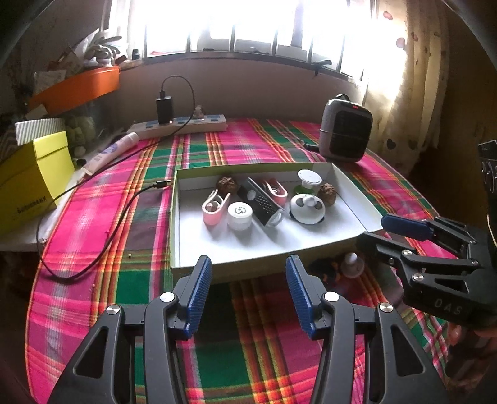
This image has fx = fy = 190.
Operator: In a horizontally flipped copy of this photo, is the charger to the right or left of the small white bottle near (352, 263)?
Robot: Right
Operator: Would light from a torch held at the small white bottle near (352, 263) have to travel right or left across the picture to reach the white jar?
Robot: Left
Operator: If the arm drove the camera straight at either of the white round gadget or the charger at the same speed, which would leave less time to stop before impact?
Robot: The white round gadget
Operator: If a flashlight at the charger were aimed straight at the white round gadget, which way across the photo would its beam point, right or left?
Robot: Right
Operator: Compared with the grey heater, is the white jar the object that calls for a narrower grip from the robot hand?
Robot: Yes
